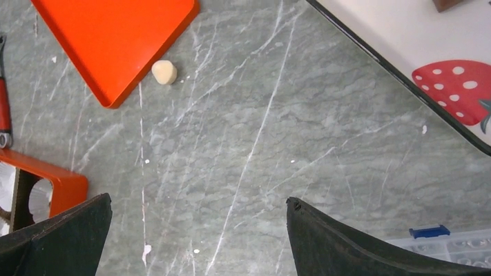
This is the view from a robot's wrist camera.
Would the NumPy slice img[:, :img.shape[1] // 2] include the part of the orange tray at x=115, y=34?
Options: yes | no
yes
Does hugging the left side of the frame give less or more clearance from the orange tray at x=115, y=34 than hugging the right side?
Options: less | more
less
